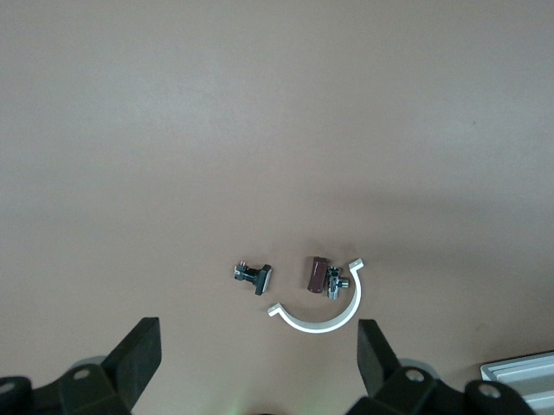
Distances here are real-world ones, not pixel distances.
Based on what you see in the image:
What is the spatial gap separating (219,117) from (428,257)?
0.453m

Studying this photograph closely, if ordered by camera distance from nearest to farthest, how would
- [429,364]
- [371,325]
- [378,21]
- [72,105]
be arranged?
[371,325]
[378,21]
[72,105]
[429,364]

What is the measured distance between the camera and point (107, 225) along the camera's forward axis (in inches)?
24.55

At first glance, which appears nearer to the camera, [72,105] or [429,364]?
[72,105]

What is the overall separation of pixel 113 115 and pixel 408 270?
599 mm

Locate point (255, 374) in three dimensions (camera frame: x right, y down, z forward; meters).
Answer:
(-0.048, 0.330, 0.673)

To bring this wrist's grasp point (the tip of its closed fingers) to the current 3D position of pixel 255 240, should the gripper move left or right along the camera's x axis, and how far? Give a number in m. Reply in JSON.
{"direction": "left", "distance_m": 0.034}

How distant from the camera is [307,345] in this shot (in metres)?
0.657

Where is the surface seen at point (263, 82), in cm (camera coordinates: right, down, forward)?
(-2.7, -21.9, 56.8)

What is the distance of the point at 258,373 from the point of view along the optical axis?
26.44 inches

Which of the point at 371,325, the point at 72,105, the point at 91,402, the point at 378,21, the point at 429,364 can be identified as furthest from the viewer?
the point at 429,364

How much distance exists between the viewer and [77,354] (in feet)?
2.221

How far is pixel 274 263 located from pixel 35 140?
0.485 m

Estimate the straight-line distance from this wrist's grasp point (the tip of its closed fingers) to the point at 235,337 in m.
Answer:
0.534

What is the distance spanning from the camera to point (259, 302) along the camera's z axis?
25.31 inches

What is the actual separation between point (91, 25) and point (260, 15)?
28.6 cm

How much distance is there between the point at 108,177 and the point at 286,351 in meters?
0.472

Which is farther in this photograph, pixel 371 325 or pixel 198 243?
pixel 198 243

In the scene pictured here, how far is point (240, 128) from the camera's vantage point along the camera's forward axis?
0.583 meters

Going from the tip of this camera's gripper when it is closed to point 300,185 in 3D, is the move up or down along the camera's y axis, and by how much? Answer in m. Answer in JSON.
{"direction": "up", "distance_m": 0.108}

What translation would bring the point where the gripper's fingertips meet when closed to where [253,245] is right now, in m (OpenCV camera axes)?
(-0.039, 0.000, 0.458)

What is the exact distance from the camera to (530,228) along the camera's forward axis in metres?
0.600

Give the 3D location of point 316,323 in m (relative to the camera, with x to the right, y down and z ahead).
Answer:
(0.070, 0.216, 0.643)

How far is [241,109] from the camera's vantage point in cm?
57.7

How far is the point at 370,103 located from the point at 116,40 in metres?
0.444

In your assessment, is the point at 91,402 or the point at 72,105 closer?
the point at 91,402

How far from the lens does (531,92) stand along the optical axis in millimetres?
558
